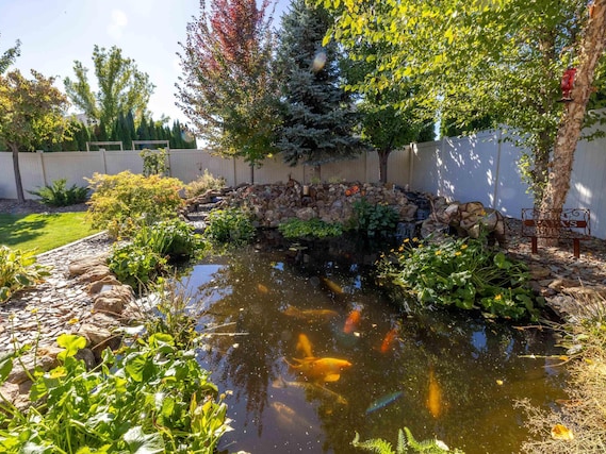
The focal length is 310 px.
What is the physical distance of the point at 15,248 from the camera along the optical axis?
4633 millimetres

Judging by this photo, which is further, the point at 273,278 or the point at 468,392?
the point at 273,278

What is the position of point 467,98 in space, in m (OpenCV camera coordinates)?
(2.64, -2.08, 5.20)

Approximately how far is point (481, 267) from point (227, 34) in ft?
28.5

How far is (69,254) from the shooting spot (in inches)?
178

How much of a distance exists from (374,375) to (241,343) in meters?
1.18

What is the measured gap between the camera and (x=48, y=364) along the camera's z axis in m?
1.94

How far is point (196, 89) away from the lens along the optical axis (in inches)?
364

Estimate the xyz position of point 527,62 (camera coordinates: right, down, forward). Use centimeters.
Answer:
(320, -236, 464)

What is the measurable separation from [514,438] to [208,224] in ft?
21.1

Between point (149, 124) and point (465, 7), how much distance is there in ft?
51.5

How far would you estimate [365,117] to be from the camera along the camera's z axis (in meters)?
9.08

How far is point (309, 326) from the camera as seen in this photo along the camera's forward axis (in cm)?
313

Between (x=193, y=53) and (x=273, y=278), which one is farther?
(x=193, y=53)

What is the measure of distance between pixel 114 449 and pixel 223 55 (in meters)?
9.55

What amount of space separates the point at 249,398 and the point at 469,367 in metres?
1.73

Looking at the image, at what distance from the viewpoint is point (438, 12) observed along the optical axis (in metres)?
3.07

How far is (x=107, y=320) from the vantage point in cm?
262

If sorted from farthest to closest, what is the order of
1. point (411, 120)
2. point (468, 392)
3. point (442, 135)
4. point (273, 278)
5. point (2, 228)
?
1. point (442, 135)
2. point (411, 120)
3. point (2, 228)
4. point (273, 278)
5. point (468, 392)

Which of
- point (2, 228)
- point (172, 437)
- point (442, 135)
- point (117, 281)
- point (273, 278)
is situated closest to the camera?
point (172, 437)

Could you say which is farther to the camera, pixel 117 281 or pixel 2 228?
pixel 2 228

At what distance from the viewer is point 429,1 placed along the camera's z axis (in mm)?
3056

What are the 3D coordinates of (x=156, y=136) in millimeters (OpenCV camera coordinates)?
(-7340, -4510, 15222)
